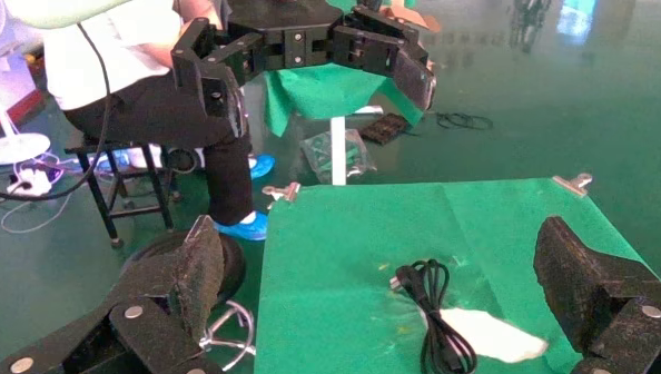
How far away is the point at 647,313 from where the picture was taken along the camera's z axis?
9.3 centimetres

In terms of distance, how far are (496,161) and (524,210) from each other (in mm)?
1894

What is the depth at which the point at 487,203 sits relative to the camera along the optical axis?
2.944 feet

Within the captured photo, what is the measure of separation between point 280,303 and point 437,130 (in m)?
2.471

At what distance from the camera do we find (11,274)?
2.055 meters

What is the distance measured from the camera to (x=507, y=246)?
2.592ft

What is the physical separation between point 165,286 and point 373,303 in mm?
612

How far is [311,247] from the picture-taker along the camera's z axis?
0.804 m

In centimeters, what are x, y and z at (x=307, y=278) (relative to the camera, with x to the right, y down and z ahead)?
(-3.5, 14.1, 74.2)

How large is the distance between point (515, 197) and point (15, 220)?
2389mm

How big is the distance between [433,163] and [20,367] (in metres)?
2.698

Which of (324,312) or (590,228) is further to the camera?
(590,228)

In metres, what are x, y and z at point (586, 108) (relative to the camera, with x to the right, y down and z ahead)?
(1.691, -0.517, 3.149)

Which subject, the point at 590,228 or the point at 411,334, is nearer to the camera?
the point at 411,334

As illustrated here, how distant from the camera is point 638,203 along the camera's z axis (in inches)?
89.50

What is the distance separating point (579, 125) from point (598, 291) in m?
3.243

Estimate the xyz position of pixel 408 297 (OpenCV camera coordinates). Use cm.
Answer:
(11.4, 16.1, 70.0)

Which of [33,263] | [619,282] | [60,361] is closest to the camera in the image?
[60,361]

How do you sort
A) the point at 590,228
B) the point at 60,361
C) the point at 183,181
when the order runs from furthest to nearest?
the point at 183,181, the point at 590,228, the point at 60,361

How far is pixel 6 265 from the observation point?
210.1 cm

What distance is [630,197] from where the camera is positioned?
7.582 ft

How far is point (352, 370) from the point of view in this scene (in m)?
0.597
